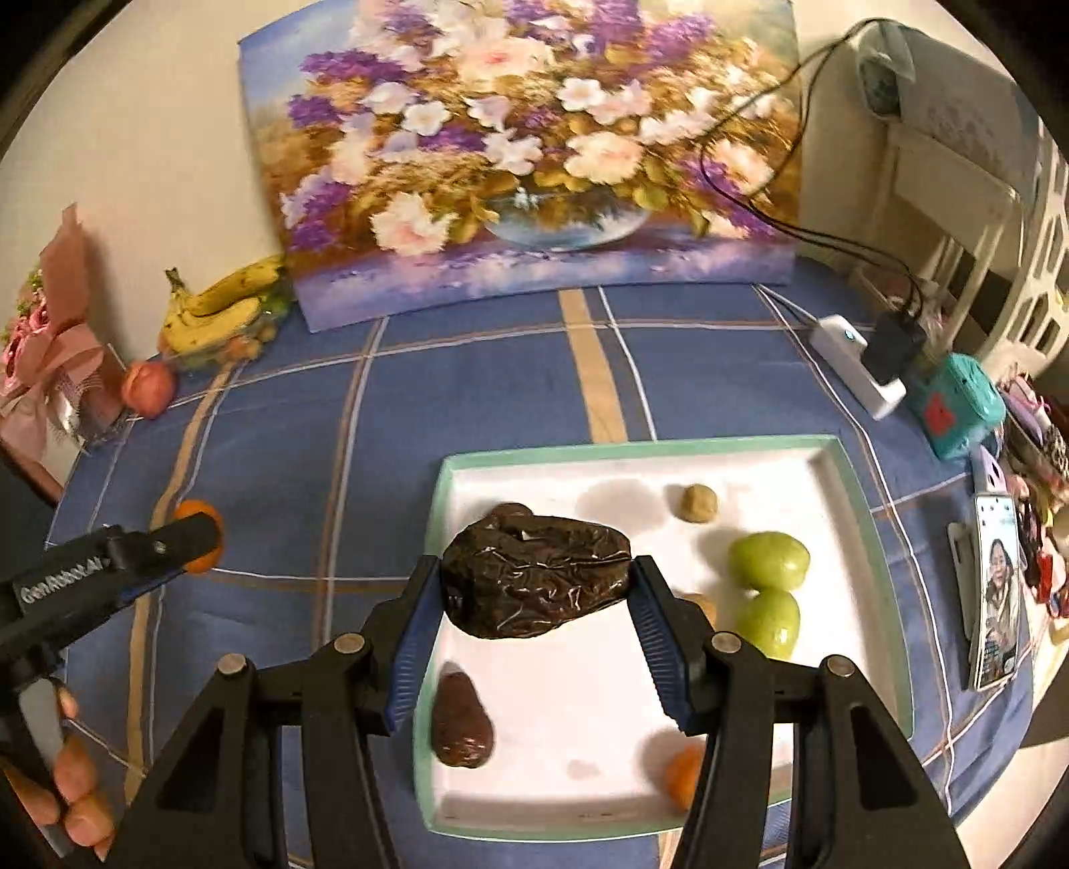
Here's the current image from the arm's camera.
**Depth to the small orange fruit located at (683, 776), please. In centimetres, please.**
Approx. 14.6 cm.

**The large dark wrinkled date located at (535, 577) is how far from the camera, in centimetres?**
Approx. 11.3 cm.

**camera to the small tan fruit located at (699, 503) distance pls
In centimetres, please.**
Approx. 23.9 cm.

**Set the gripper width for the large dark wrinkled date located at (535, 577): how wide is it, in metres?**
Approx. 0.055 m.

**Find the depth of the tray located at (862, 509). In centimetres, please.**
Approx. 21.6 cm.

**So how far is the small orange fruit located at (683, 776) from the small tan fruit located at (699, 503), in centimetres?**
Approx. 16.1 cm.

